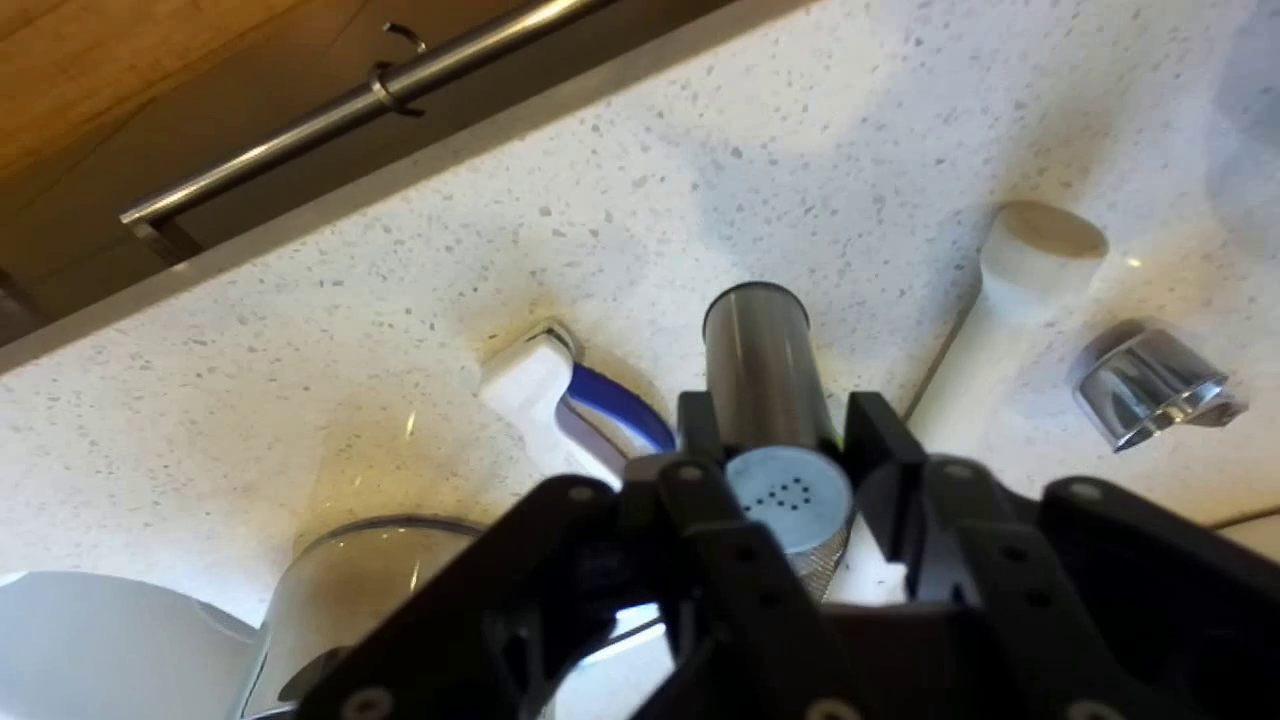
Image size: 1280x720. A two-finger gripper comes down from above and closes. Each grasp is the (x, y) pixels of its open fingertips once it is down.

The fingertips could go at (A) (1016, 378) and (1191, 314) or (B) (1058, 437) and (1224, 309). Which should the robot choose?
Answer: B

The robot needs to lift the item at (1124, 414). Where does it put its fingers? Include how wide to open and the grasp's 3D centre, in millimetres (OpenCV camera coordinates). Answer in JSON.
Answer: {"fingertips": [[1058, 410], [1227, 349]], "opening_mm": 74, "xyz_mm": [230, 8, 340]}

